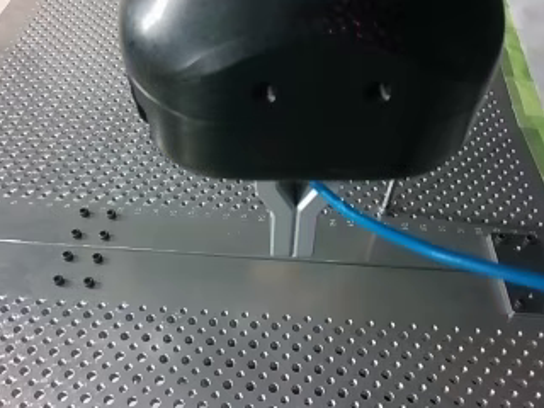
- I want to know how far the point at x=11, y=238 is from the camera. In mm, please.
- I'd estimate 542 mm.
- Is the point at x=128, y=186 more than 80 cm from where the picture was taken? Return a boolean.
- False
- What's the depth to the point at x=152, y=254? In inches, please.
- The point at x=152, y=254 sits about 21.1 in away.
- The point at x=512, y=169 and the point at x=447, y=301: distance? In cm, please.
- Around 22.6 cm.
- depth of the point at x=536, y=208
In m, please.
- Its depth is about 0.607 m.
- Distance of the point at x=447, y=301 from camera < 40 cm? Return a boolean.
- False
